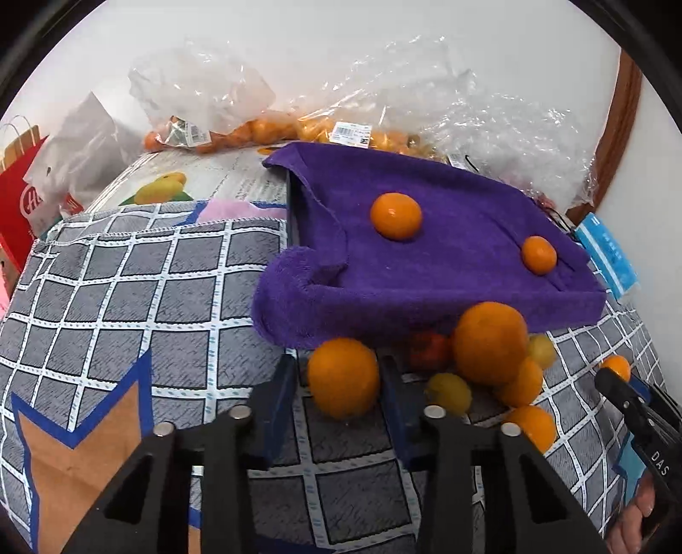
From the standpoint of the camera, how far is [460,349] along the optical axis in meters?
0.116

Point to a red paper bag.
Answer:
(18, 200)

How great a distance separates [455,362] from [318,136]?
346mm

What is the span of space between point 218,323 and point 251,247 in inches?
2.41

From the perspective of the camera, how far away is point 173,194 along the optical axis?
208mm

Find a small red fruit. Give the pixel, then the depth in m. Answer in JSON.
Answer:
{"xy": [429, 350], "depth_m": 0.125}

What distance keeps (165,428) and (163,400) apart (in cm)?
4.7

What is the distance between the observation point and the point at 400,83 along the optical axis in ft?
0.933

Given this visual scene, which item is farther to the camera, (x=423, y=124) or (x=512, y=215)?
(x=423, y=124)

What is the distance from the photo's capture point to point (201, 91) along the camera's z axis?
17.8cm

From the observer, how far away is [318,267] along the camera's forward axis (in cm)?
12.5

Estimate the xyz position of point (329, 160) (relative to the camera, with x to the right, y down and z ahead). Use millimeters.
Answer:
(-8, -138, 240)

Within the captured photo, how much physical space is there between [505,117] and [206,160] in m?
0.419

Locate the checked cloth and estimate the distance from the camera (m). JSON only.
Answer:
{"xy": [128, 299], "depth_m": 0.129}

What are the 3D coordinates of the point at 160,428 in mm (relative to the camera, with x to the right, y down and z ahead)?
(-57, 42, 62)

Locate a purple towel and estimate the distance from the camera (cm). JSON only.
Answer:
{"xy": [426, 299], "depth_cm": 12.0}

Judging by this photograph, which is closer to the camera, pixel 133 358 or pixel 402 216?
pixel 133 358

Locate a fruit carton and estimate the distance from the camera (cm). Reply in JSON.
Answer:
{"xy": [171, 191], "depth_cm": 20.9}

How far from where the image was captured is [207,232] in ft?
0.580

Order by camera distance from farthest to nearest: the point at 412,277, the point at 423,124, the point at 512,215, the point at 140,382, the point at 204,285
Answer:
the point at 423,124 → the point at 512,215 → the point at 412,277 → the point at 204,285 → the point at 140,382

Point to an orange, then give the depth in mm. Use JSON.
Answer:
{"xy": [343, 376], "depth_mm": 99}

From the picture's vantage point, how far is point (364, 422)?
11.1 cm

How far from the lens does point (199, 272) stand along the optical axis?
0.501 ft
